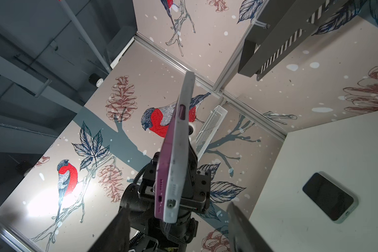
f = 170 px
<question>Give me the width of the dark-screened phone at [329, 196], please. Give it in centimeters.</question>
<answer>7.1</answer>
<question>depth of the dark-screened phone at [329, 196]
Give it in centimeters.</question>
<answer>45.1</answer>
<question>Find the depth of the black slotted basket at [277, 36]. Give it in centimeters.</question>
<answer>31.6</answer>
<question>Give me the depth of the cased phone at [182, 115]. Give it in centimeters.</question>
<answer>13.5</answer>
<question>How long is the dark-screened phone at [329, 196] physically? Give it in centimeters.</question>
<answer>13.6</answer>
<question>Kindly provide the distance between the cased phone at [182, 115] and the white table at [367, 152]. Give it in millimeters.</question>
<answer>579</answer>
